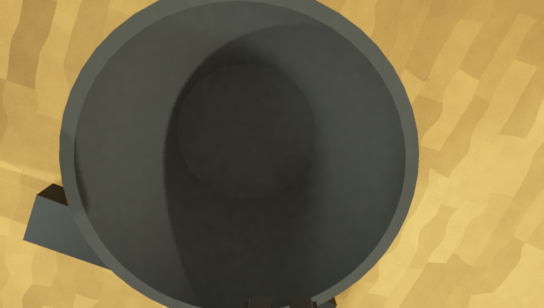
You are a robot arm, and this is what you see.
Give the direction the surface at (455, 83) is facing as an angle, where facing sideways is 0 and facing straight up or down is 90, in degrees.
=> 90
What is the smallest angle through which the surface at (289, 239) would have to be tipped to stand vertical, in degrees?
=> 21
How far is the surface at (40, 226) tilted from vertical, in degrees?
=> 90
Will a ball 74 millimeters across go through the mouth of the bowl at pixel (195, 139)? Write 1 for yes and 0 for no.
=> 1
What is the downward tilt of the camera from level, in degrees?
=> 72
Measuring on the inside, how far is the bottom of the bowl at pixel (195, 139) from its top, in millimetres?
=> 62
